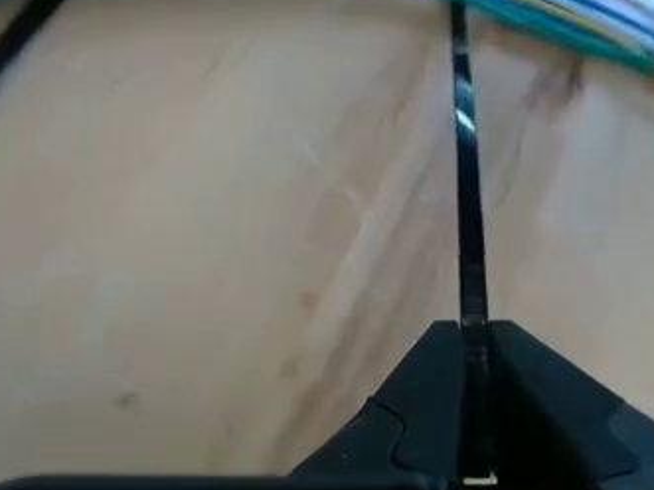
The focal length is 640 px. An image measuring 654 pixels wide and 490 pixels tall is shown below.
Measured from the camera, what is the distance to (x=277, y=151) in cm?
16.4

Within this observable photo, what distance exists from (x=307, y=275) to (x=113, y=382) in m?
0.05

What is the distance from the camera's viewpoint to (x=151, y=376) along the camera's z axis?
0.450 feet

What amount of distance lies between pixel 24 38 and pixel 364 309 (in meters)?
0.10

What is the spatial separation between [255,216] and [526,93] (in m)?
0.11

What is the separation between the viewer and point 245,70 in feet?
0.54

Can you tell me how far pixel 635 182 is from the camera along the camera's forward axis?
0.22 metres

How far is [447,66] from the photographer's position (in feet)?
0.64

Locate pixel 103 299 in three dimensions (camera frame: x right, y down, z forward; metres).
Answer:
(-0.045, 0.011, 0.137)

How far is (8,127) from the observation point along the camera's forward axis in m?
0.14

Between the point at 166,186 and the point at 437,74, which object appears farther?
the point at 437,74

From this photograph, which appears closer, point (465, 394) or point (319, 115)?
point (465, 394)

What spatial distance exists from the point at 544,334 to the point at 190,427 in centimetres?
10.5

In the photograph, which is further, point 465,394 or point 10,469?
point 10,469

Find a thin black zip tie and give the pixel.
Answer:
(461, 111)

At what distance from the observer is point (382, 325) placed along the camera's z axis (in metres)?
0.16

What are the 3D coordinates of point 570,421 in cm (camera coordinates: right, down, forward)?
(2.6, 1.9, 6.5)

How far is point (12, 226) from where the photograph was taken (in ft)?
0.44
